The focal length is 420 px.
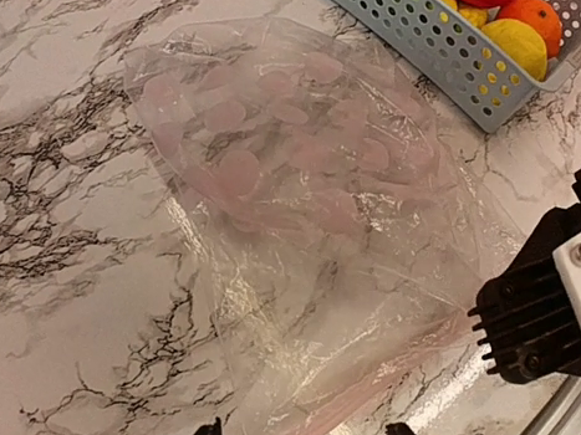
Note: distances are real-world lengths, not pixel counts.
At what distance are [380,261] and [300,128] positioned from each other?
0.118 meters

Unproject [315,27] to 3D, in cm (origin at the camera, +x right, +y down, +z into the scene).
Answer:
(2.2, -17.6, 36.3)

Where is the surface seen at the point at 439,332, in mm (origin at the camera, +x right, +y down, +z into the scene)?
(105, 81, 275)

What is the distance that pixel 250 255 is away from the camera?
280 millimetres

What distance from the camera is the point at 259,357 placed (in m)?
0.256

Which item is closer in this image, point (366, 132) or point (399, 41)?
point (366, 132)

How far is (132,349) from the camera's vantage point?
0.814 ft

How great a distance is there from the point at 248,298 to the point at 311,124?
14.3 cm

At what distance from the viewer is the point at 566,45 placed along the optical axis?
0.365 m

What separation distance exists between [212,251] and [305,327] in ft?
0.261

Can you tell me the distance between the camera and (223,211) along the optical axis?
289 millimetres

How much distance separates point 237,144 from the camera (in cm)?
30.9

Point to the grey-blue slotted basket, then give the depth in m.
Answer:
[417,24], 0.317 m

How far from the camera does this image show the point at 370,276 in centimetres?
28.4

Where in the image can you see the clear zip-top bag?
(305, 205)

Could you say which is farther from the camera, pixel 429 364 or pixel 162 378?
pixel 429 364

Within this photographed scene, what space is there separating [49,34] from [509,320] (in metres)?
0.423

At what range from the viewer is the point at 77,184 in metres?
0.283

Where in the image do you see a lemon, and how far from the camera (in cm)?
(513, 44), 30.3 cm

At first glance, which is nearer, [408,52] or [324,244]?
[324,244]
